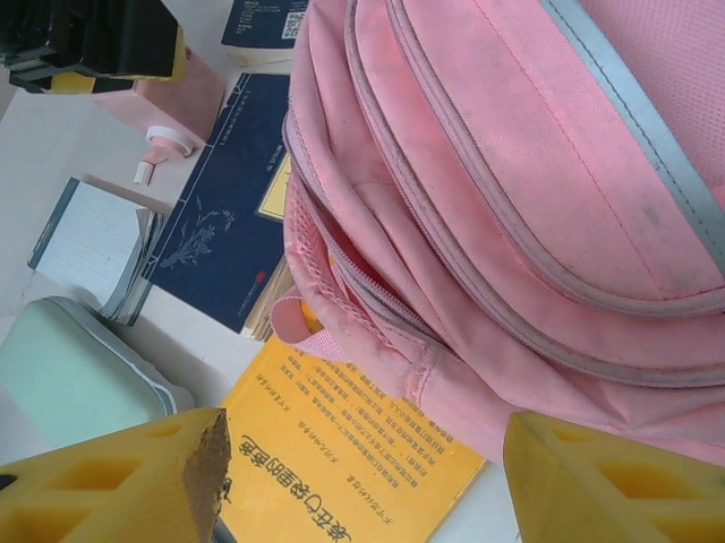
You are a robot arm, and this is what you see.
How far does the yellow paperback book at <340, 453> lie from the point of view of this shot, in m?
0.240 meters

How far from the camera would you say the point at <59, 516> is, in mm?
60 millimeters

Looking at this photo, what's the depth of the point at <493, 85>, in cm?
17.3 centimeters

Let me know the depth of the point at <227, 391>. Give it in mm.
296 millimeters

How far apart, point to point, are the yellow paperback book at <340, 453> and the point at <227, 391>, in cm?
9.7 centimeters

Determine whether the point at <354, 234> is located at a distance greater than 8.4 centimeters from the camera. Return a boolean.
true

